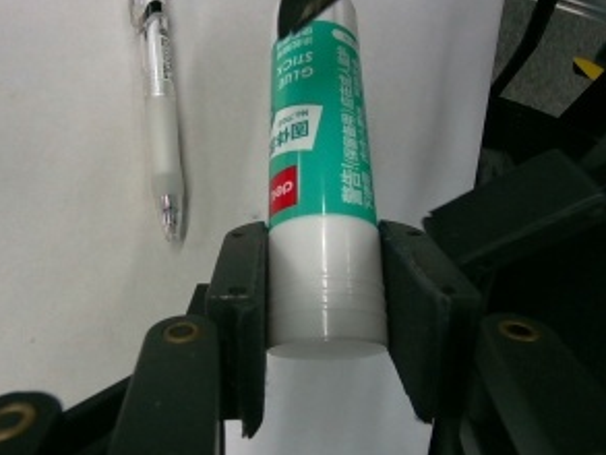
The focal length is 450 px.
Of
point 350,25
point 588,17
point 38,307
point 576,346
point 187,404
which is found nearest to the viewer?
point 187,404

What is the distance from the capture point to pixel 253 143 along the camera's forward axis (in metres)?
0.179

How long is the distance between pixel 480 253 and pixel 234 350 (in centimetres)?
7.1

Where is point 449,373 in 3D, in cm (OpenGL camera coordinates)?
(2.1, -2.1, -6.5)

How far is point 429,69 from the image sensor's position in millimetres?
204

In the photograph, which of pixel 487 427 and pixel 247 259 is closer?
pixel 487 427

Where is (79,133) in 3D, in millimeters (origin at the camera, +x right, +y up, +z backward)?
(-85, 36, -167)

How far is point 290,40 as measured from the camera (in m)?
0.105

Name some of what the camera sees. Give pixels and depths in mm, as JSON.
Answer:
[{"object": "glue stick", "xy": [319, 147], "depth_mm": 89}]

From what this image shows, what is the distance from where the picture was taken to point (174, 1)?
18.9 centimetres

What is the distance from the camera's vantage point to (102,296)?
154 millimetres

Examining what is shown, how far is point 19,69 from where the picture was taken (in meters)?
0.169

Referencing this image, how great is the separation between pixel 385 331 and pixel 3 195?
147mm

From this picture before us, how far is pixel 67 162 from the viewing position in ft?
0.535

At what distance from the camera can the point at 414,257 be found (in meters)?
0.077

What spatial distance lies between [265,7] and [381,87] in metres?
0.062

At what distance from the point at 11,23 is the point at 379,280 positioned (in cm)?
18.3
